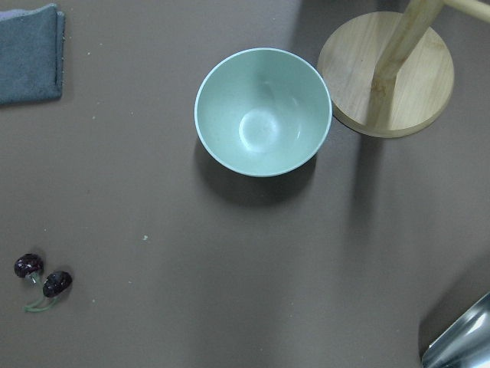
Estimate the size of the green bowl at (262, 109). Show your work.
Real size ≈ 13.3 cm
Edges: (194, 112), (331, 112)
Size in pixels = 331 − 194 = 137 px
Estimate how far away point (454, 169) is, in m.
0.374
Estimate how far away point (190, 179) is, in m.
0.393
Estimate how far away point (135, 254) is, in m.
0.380
